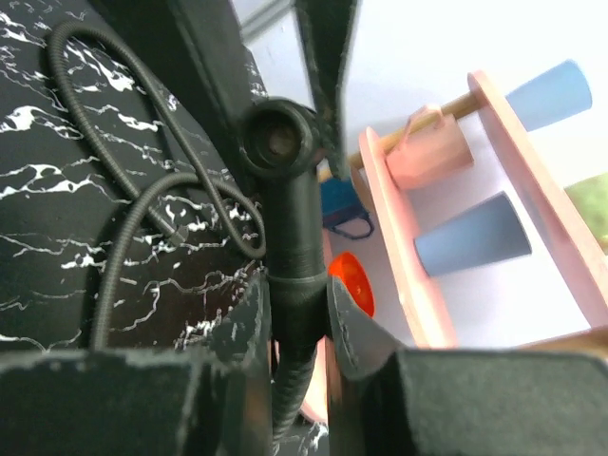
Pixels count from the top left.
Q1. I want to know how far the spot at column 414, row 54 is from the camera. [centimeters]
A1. 67.1cm.

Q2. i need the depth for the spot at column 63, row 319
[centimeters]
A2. 26.7cm.

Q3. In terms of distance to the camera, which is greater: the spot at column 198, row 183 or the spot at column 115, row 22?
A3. The spot at column 198, row 183.

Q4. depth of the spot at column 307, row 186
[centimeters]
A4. 11.8cm.

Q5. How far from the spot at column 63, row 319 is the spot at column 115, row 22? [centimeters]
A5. 24.6cm.

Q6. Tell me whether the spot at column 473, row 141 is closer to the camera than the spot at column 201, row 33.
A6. Nope.

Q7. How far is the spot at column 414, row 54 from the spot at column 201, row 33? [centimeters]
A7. 67.3cm.

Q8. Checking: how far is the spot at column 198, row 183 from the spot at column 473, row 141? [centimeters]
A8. 45.5cm.

